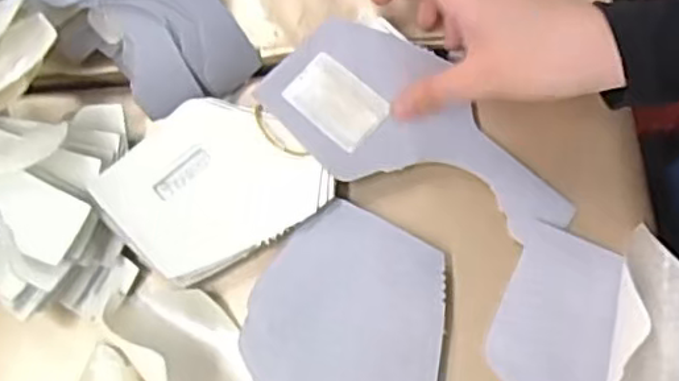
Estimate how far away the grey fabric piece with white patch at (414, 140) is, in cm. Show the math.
Edge pixels: (339, 19), (556, 228)
Real span ≈ 16.9 cm
Span in pixels = √((556 - 339)² + (228 - 19)²) = 301 px
Focal length ≈ 780 px
Distance = focal length · real span / span in pixels = 780 · 16.9 / 301 = 43.8 cm
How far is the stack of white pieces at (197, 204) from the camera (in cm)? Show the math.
Edge pixels: (129, 249), (278, 122)
Real span ≈ 10.6 cm
Span in pixels = √((278 - 129)² + (249 - 122)²) = 196 px
Distance = focal length · real span / span in pixels = 780 · 10.6 / 196 = 42.2 cm
